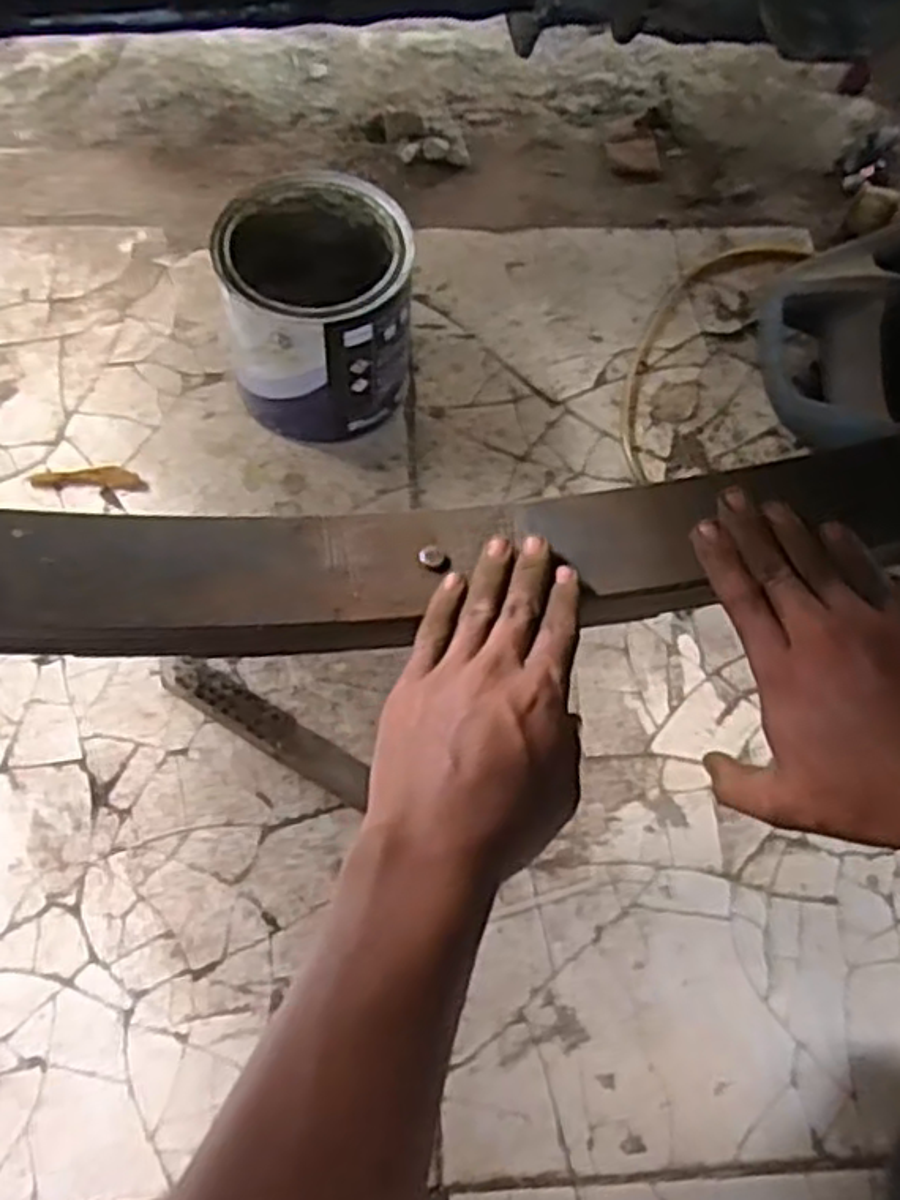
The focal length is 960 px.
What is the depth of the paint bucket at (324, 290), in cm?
78.3
